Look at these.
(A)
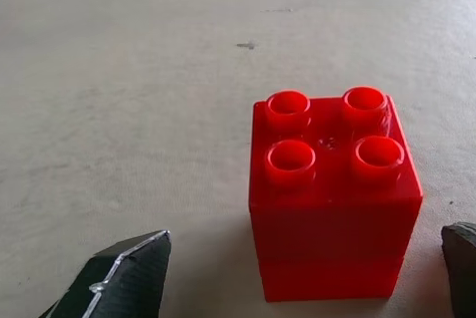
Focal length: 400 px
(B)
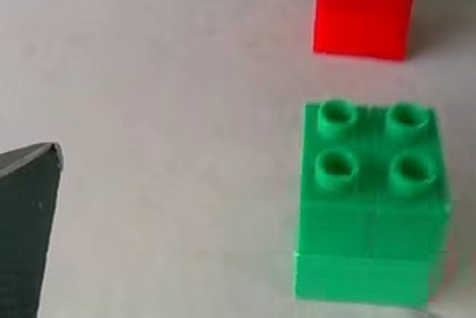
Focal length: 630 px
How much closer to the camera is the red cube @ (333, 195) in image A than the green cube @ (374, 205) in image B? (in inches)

2.3 inches.

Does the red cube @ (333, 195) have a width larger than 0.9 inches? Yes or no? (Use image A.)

Yes.

